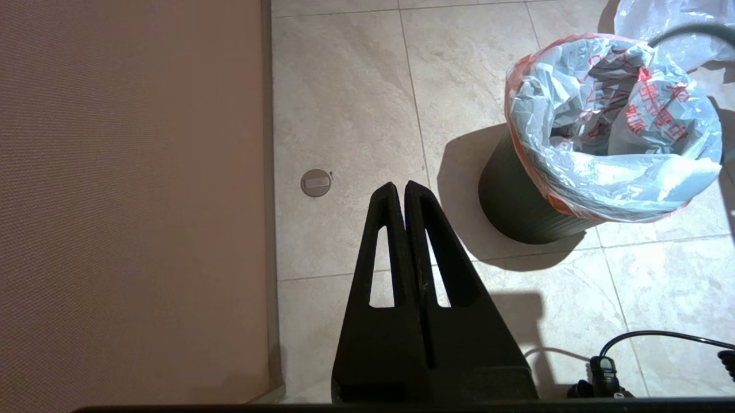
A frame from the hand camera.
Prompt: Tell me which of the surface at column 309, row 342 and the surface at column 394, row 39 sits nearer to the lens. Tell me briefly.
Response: The surface at column 309, row 342, it seems.

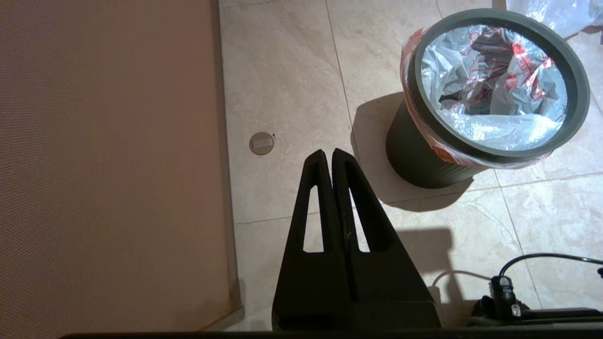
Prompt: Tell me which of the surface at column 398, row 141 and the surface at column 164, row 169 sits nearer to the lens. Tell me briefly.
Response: The surface at column 164, row 169, it seems.

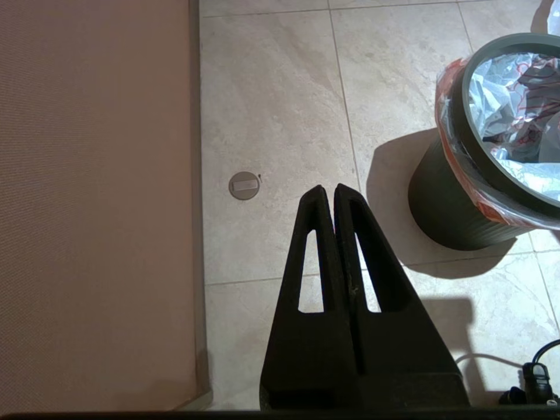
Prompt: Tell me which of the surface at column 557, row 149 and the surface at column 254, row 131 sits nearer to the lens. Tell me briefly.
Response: The surface at column 557, row 149, it seems.

